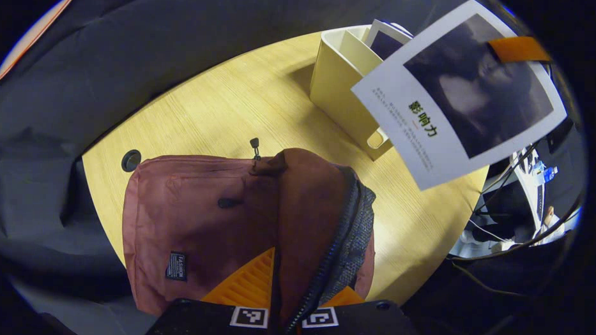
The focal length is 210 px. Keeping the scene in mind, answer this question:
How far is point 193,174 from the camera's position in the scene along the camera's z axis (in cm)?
26.4

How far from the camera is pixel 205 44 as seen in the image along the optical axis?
0.886 feet

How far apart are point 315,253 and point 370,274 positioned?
0.245 meters

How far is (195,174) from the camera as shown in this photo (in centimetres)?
26.5

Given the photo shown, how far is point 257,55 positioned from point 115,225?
1.895ft

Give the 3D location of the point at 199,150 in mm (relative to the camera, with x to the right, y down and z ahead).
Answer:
(-190, -38, 365)

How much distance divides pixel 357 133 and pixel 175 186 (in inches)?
13.71

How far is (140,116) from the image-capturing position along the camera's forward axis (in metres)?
0.364

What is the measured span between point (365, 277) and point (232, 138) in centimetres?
37.7

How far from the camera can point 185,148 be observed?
36.1 cm

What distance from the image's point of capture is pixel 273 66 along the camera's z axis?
1.527ft

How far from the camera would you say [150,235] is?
212 mm

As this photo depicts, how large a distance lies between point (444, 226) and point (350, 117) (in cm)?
38.8

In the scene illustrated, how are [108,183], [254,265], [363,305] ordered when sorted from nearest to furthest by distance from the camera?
[363,305]
[254,265]
[108,183]

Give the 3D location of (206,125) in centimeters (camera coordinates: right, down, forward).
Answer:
(-19.1, -10.2, 39.0)

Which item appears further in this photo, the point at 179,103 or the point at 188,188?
the point at 179,103

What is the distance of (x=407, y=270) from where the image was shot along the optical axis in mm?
351

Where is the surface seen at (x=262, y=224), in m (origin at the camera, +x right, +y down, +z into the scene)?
(-0.046, 0.088, 0.264)

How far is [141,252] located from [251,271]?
21.2 centimetres

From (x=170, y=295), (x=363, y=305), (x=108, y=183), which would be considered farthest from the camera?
(x=108, y=183)

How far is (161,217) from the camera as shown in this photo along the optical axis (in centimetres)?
23.0

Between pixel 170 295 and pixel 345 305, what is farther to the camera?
pixel 170 295

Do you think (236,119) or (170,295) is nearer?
(170,295)
